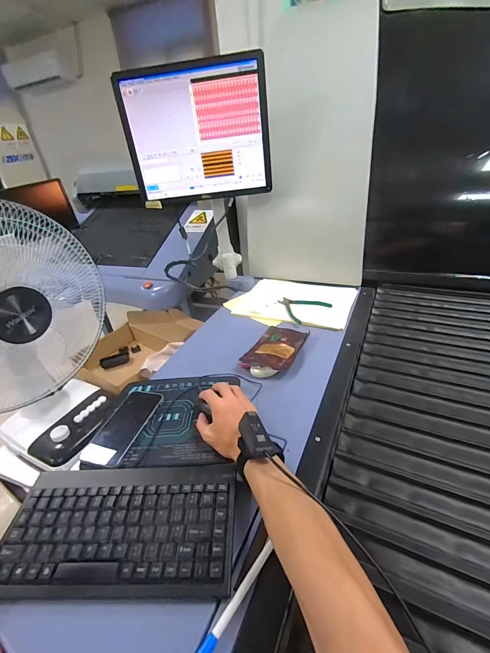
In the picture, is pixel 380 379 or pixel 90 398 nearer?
pixel 380 379

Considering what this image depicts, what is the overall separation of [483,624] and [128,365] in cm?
112.2

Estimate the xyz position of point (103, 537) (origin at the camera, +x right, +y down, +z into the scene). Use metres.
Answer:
(-0.173, 0.259, 0.373)

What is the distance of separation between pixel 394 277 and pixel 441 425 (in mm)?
512

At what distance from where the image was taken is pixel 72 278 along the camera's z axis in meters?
0.788

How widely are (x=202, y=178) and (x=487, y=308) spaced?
83.3 cm

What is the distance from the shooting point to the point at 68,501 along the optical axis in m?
0.412

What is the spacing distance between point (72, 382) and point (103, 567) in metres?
0.744

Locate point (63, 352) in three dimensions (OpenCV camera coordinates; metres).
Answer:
(-0.505, 0.071, 0.844)

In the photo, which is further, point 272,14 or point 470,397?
point 272,14

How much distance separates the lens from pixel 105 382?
1103mm

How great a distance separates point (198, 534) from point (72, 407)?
748mm

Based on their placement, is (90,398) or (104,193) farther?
(104,193)

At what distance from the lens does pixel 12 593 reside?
0.339 meters

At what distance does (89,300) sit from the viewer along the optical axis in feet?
2.775

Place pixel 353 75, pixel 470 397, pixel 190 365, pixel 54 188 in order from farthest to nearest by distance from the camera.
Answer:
pixel 54 188 > pixel 353 75 > pixel 190 365 > pixel 470 397

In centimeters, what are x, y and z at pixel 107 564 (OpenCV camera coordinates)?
(-15.8, 27.3, 34.9)

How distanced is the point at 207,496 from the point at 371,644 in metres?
0.246

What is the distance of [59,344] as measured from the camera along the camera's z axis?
0.830 metres

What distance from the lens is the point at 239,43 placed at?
1.423 metres

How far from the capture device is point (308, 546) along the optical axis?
258mm

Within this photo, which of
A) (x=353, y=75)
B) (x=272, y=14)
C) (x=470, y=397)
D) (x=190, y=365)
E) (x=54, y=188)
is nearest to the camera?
(x=470, y=397)

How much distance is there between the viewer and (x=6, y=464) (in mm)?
859
